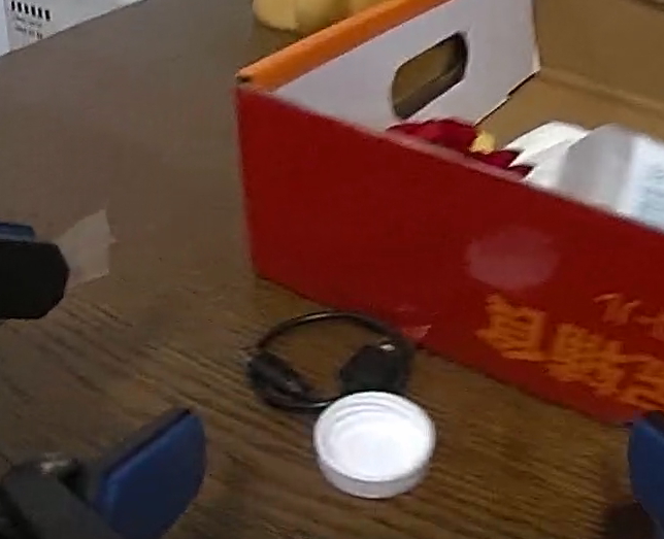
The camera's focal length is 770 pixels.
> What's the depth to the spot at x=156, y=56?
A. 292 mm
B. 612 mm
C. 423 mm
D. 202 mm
C. 423 mm
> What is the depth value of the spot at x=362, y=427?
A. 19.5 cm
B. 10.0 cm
A. 19.5 cm
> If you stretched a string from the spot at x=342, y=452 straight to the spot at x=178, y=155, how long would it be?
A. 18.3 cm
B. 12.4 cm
A. 18.3 cm
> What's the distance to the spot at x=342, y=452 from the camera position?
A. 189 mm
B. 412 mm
A. 189 mm
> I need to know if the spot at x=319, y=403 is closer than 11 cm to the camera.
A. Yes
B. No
B. No
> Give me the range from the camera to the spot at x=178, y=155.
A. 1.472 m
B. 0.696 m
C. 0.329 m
C. 0.329 m
